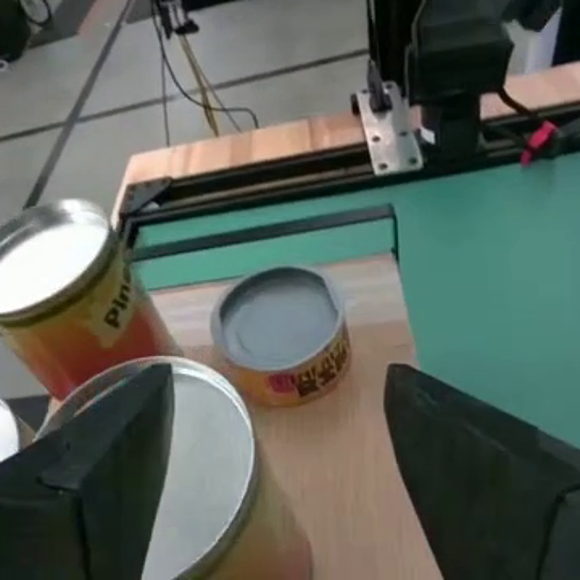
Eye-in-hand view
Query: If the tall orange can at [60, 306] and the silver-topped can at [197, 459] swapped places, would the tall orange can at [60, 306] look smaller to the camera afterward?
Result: no
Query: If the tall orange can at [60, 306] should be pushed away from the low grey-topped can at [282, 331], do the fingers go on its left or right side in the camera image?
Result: right
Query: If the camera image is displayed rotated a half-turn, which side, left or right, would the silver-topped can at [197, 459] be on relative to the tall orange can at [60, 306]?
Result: left
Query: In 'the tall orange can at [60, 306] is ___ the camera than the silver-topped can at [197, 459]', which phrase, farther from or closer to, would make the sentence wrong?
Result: closer to
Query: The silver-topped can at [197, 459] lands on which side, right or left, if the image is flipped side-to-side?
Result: right
